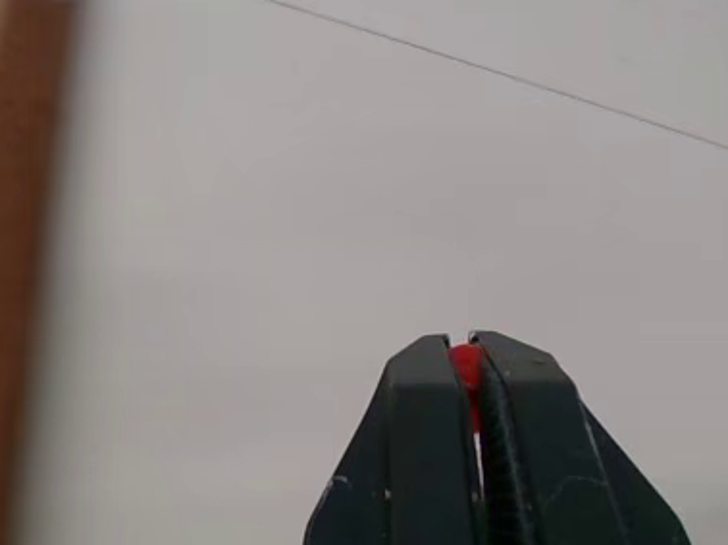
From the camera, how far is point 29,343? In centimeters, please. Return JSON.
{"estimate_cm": 15.7}

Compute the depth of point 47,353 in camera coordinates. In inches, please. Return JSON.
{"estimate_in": 6.2}

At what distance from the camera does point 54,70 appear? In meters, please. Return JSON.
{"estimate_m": 0.213}

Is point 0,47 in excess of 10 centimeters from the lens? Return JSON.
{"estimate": true}

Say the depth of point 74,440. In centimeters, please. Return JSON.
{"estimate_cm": 14.5}

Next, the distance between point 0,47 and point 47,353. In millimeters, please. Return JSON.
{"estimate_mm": 108}

